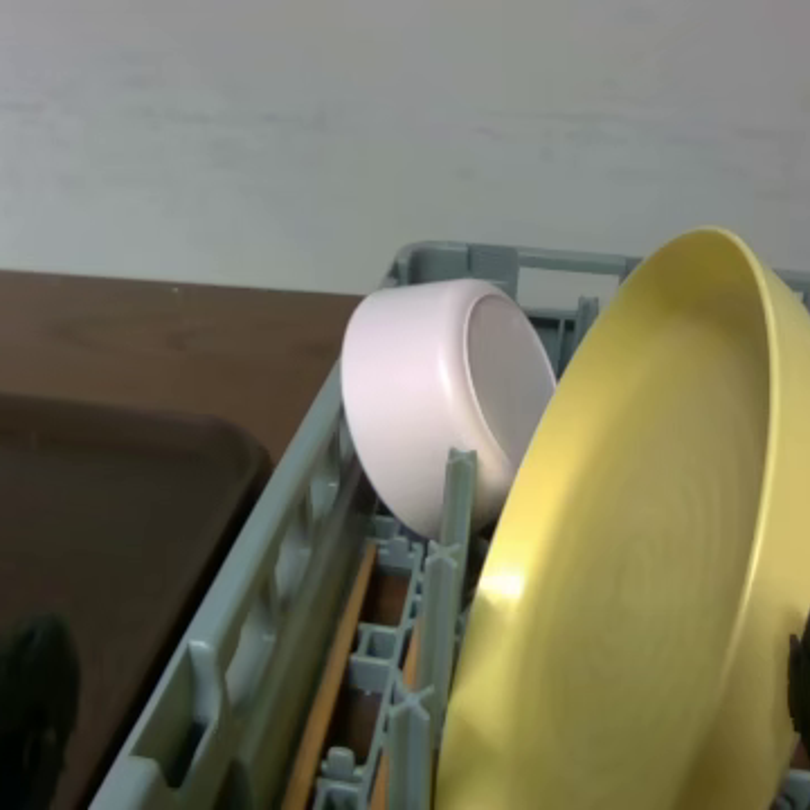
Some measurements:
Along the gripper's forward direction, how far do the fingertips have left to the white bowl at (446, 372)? Only counting the approach direction, the white bowl at (446, 372) is forward of the fingertip plane by 188 millimetres.
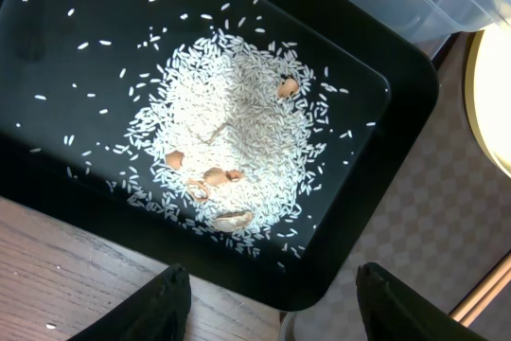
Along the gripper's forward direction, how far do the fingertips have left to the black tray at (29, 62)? Only counting the approach direction, the black tray at (29, 62) is forward of the fingertip plane by 128 millimetres.
